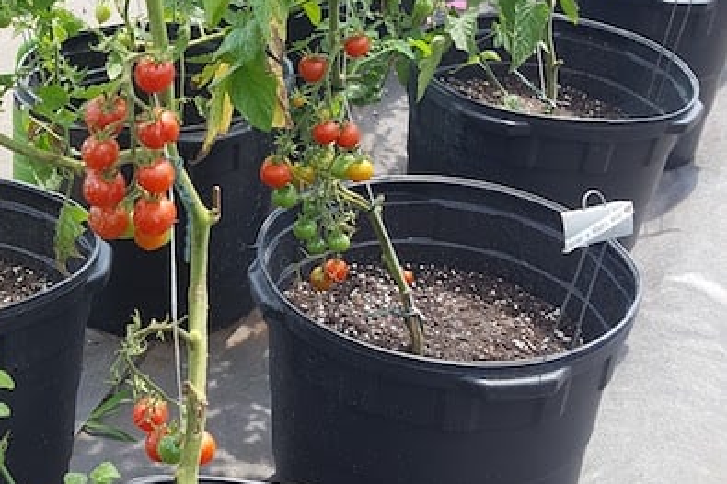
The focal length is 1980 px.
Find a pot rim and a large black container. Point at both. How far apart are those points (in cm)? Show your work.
Pot rim: at (444, 365), depth ≈ 196.2 cm
Large black container: at (451, 413), depth ≈ 197.6 cm
Difference across the image ≈ 5.1 cm
Depth difference = 197.6 − 196.2 = 1.4 cm
Straight-line distance = √(difference across the image² + depth difference²) = √(5.1² + 1.4²) = 5.3 cm
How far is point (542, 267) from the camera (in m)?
2.337
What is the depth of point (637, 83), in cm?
288.4
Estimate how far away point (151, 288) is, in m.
2.554
